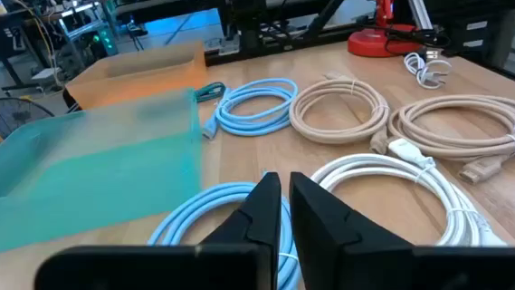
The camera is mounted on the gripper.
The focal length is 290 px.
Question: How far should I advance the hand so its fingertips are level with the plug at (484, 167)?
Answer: 148mm.

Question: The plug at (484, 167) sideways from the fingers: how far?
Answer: Right 204mm.

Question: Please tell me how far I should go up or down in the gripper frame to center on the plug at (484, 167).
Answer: Down 69mm.

